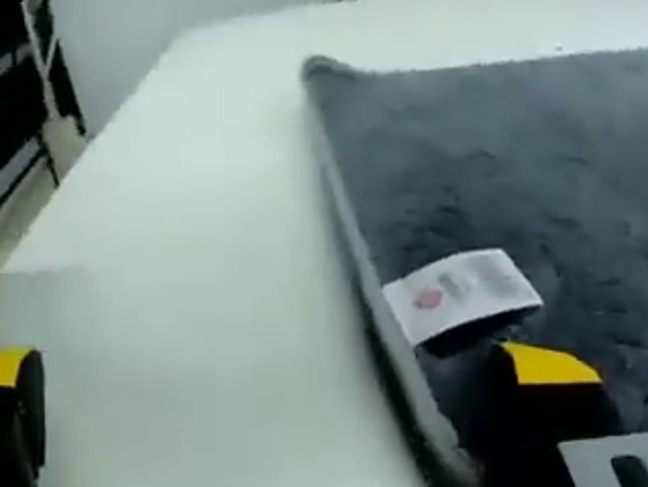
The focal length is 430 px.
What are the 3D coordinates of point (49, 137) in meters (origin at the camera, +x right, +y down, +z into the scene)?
(-1.517, -0.544, 2.004)

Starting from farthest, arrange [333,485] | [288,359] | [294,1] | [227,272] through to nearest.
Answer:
[294,1] → [227,272] → [288,359] → [333,485]

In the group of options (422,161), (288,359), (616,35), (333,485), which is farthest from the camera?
(616,35)

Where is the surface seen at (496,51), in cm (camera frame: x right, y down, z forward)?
(18.5, -18.7, 39.1)

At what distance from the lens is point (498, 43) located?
419 mm

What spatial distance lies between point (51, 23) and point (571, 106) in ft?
7.971

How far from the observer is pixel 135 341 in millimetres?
149

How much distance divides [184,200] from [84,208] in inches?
2.67

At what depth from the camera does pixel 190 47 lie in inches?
24.32

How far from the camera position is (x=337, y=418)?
0.121m

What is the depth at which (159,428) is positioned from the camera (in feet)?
0.391

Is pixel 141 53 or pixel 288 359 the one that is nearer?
pixel 288 359

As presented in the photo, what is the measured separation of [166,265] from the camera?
184 mm

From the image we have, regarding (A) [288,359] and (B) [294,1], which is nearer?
(A) [288,359]

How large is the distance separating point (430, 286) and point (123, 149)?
256 mm

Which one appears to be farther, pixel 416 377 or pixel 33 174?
pixel 33 174

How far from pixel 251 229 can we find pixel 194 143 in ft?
0.412

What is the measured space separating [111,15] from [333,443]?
247.9cm

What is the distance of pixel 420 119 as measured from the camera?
25.8cm

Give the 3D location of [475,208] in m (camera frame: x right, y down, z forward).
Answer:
(0.067, -0.013, 0.183)

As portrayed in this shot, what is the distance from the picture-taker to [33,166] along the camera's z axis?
1.839m

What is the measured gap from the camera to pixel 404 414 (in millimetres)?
119

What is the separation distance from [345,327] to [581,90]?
25.7cm
